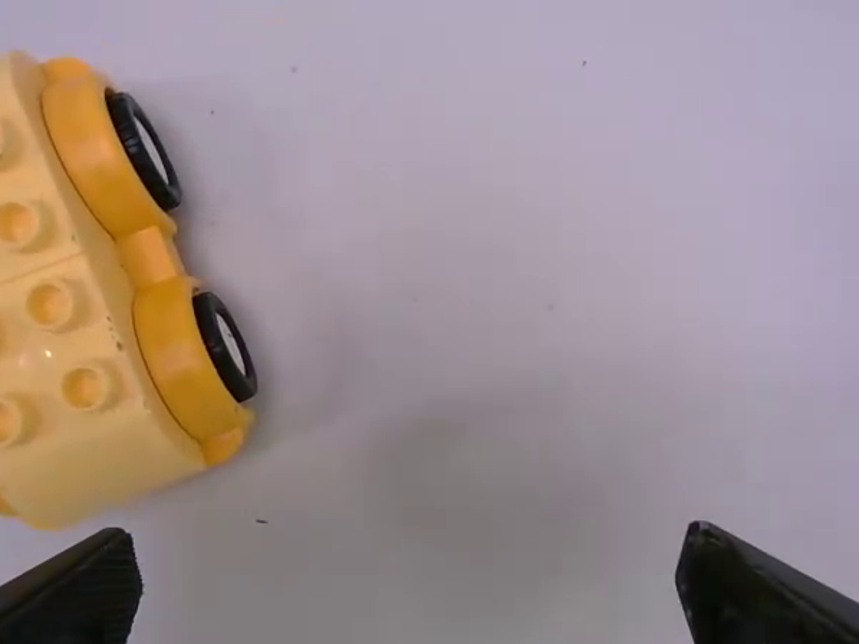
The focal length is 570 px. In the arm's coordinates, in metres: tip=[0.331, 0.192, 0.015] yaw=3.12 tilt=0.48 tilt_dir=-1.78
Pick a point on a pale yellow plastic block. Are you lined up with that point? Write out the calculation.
Pale yellow plastic block: at (73, 430)
Spot straight below the gripper: (387, 490)
Offset right in the picture ~ -0.060 m
Offset up in the picture ~ 0.021 m
Picture right, in the arm's axes = (cos(yaw), sin(yaw)) = (cos(3.12), sin(3.12)) = (-1.000, 0.022)
Picture up, in the arm's axes = (-sin(yaw), cos(yaw)) = (-0.022, -1.000)
Move = offset right * picture right + offset up * picture up = -0.060 * (-1.000, 0.022) + 0.021 * (-0.022, -1.000) = (0.060, -0.022) m
Target = tip + move = (0.331, 0.192) + (0.060, -0.022) = (0.391, 0.170) m
Distance to move = sqrt(0.060**2 + (-0.022)**2) = 0.064 m
Lined up (within 0.02 m)? 0.064 >= 0.02, so no
